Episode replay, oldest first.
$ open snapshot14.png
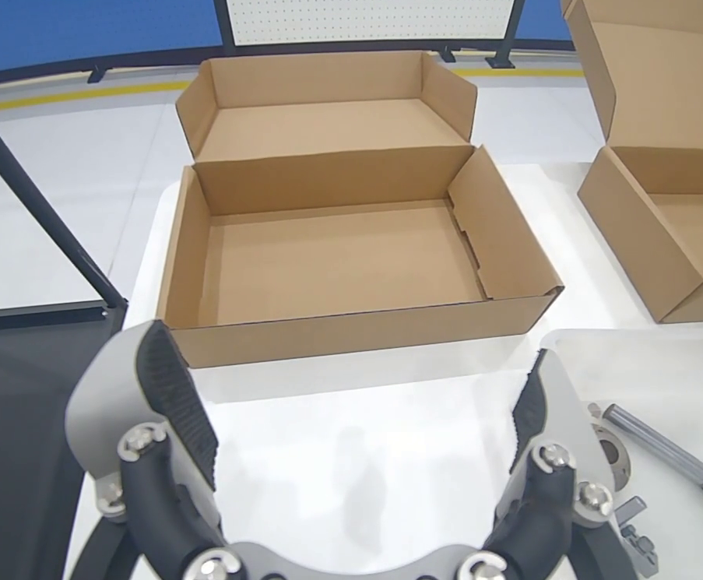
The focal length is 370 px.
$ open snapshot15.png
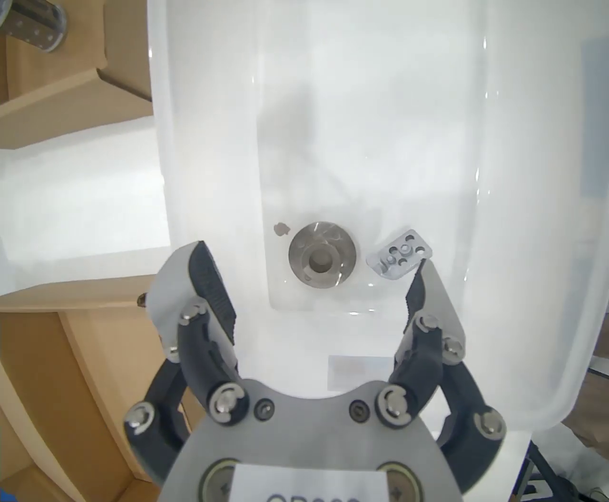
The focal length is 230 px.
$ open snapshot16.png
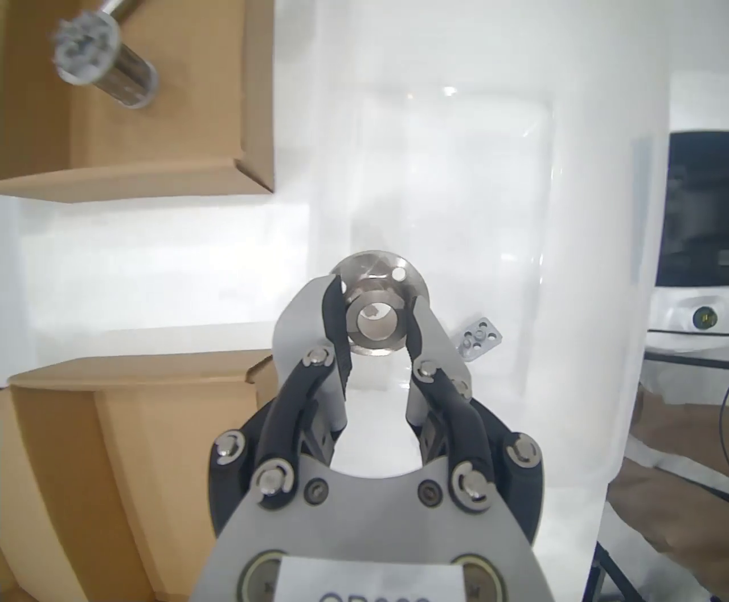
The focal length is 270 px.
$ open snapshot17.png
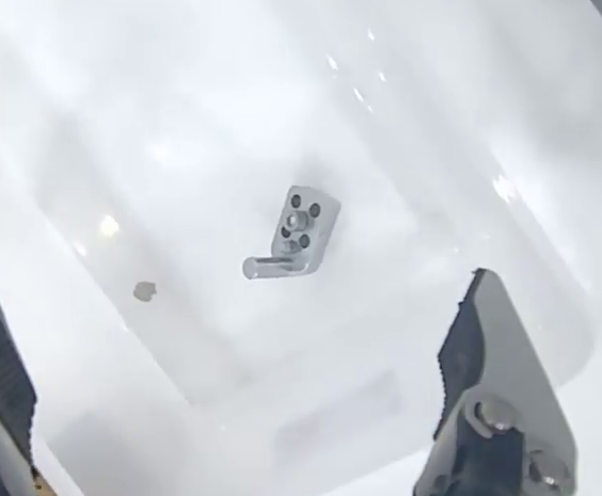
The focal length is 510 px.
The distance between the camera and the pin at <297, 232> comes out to 9.6 inches.
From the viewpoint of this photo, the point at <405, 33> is 9.1 inches away.
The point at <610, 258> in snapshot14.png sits 16.8 inches from the camera.
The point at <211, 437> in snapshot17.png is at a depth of 10.9 inches.
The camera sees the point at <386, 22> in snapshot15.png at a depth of 5.8 inches.
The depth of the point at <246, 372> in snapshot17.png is 10.6 inches.
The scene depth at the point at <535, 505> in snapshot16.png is 2.4 inches.
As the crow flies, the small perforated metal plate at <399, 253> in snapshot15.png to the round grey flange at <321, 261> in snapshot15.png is 2.5 inches.
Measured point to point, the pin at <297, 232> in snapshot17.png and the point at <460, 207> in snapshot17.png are 2.9 inches apart.
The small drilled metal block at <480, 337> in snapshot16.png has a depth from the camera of 9.1 inches.
